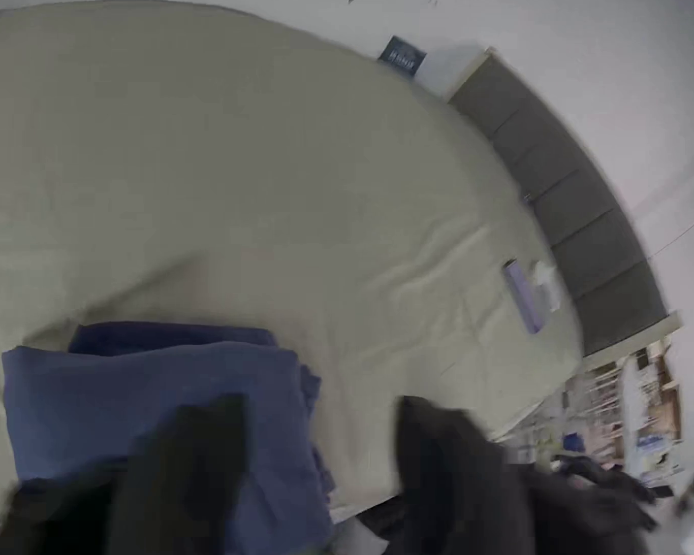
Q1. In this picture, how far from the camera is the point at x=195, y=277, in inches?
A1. Approximately 8.6 inches.

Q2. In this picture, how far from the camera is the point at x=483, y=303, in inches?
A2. Approximately 17.8 inches.

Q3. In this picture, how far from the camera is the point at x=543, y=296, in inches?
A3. Approximately 24.0 inches.

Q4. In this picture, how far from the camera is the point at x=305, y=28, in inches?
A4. Approximately 29.8 inches.

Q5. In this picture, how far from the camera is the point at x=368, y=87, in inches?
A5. Approximately 25.4 inches.

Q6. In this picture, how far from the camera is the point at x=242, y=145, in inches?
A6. Approximately 12.4 inches.

